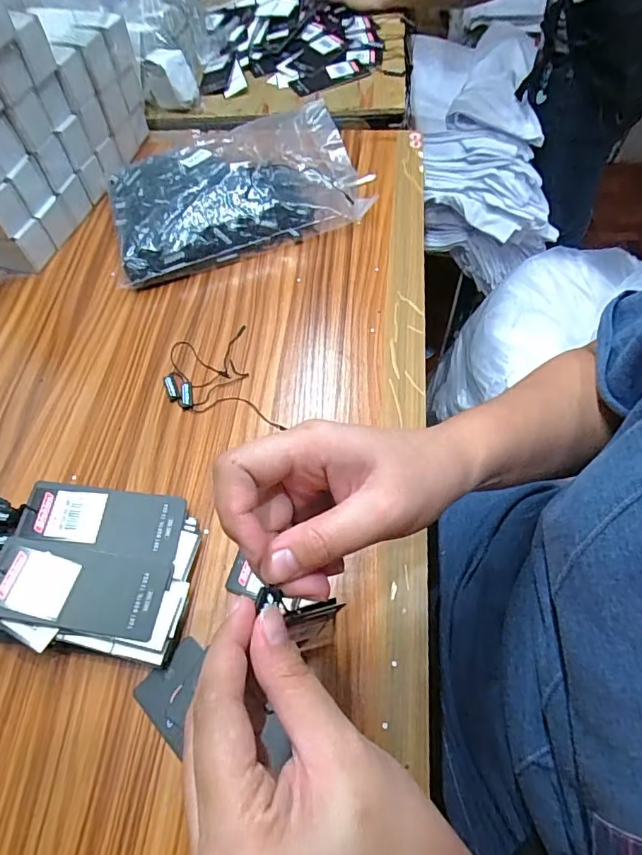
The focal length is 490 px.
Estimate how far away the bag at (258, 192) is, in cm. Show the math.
Endpoints: (120, 255), (373, 175)
Actual size ~ 29.6 cm
Apparent size = sqrt((373 - 120)**2 + (255 - 175)**2) = 265 px
Distance from the camera = focal length * actual size / apparent size = 490 * 29.6 / 265 = 54.7 cm
